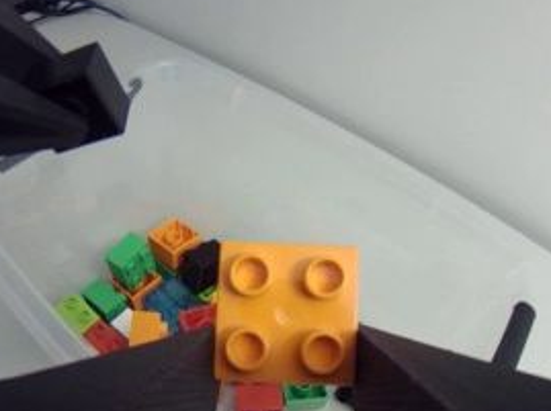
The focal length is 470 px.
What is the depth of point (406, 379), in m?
0.063
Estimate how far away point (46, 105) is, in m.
0.142
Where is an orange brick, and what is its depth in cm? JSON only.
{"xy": [285, 307], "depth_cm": 9.3}
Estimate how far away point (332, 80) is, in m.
0.583
